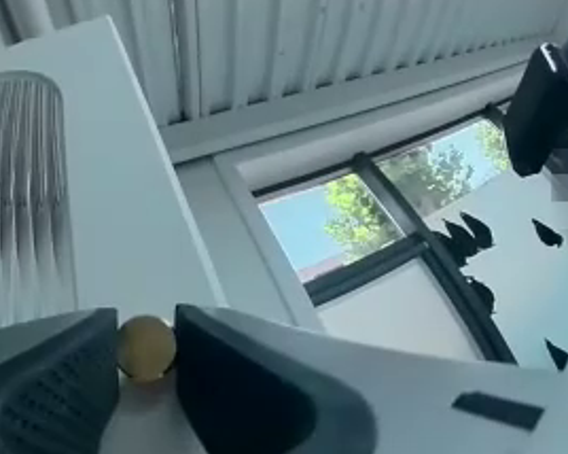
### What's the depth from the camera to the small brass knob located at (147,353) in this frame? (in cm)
10.5

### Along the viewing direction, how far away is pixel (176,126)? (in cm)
168.1

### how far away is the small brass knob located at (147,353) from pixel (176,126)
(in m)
1.774

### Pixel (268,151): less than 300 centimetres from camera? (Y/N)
Y

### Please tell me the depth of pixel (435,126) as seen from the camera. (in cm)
267.8

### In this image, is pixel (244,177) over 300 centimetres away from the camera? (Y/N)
N

